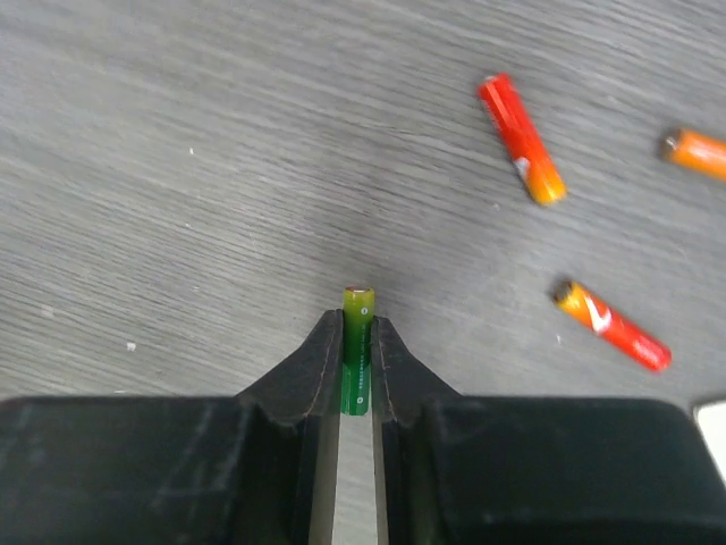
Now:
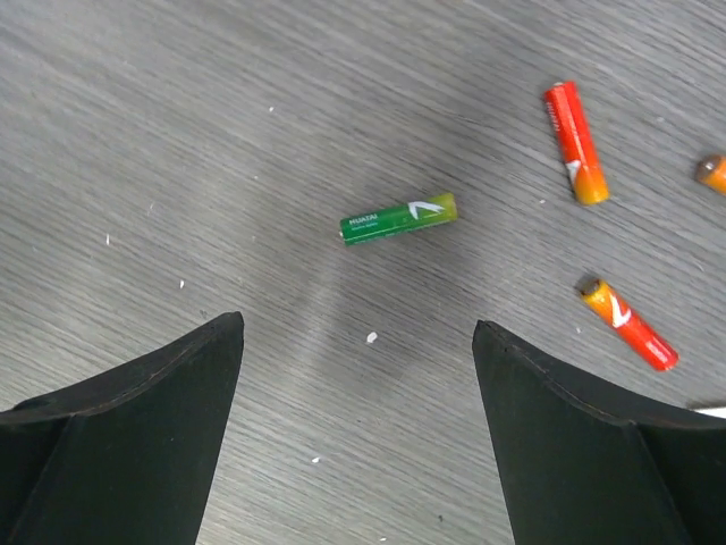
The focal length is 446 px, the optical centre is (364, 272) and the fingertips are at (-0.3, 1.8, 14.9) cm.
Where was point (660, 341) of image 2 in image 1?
[649, 338]
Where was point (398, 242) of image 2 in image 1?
[349, 272]
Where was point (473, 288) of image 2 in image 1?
[437, 310]
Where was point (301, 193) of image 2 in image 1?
[238, 235]
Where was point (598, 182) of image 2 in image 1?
[552, 177]
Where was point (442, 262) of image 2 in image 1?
[399, 286]
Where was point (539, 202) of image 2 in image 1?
[492, 207]
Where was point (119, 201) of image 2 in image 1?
[51, 270]
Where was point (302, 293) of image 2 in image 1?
[257, 339]
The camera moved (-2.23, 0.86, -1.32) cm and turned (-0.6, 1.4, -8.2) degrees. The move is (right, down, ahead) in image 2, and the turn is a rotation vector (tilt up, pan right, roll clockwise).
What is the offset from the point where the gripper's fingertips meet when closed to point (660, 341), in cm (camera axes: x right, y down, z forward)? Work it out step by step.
Same point in image 1: (649, 338)
Lens distortion: small
Without the rotation = (649, 338) rotated by (0.6, -1.4, 8.2) degrees = (622, 371)
Shift in x = 622 - 660 = -38 px
Pixels from centre = 622 - 364 = 258 px
Depth = (focal length · move right - pixels from centre · move ahead) / shift = (446 · (-2.23) - 258 · (-1.32)) / (-38) = (-994.58 - (-340.56)) / (-38) = -654.02 / (-38) = 17.2 cm
Right of the camera ≈ 11.6 cm
Down from the camera ≈ 2.7 cm
From the fingertips = (right, down, depth) - fingertips = (11.6, 2.7, 17.2) - (-0.3, 1.8, 14.9) = (11.9, 0.9, 2.3) cm
Between the fingers? no
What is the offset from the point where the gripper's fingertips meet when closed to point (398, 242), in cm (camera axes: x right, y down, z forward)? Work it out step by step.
Same point in image 1: (349, 272)
Lens distortion: small
Without the rotation = (349, 272) rotated by (0.6, -1.4, 8.2) degrees = (339, 264)
Shift in x = 339 - 398 = -59 px
Pixels from centre = 339 - 364 = -25 px
Depth = (focal length · move right - pixels from centre · move ahead) / shift = (446 · (-2.23) - (-25) · (-1.32)) / (-59) = (-994.58 - 33) / (-59) = -1027.58 / (-59) = 17.4 cm
Right of the camera = (x - centre x) · depth / focal length = (398 - 364) · 17.4 / 446 = 1.3 cm
Down from the camera = (y - centre y) · depth / focal length = (242 - 272) · 17.4 / 446 = -1.2 cm
From the fingertips = (right, down, depth) - fingertips = (1.3, -1.2, 17.4) - (-0.3, 1.8, 14.9) = (1.6, -3.0, 2.5) cm
Between the fingers? no
